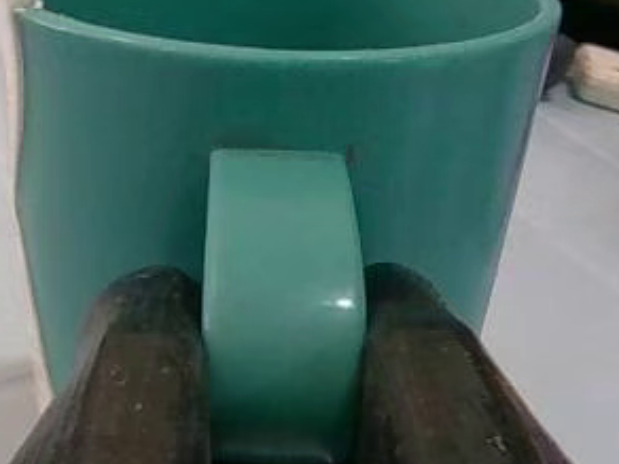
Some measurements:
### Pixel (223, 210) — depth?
8.4 centimeters, roughly.

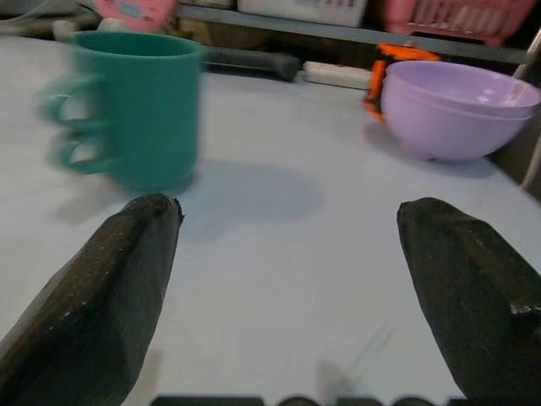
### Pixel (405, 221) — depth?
9.9 centimeters, roughly.

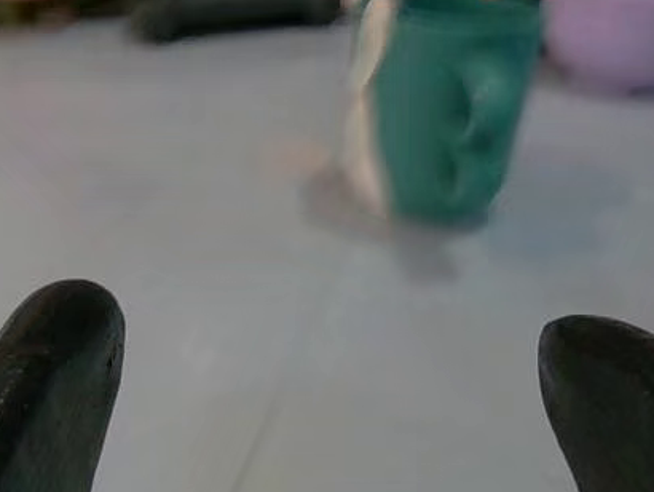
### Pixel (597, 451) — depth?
8.5 centimeters, roughly.

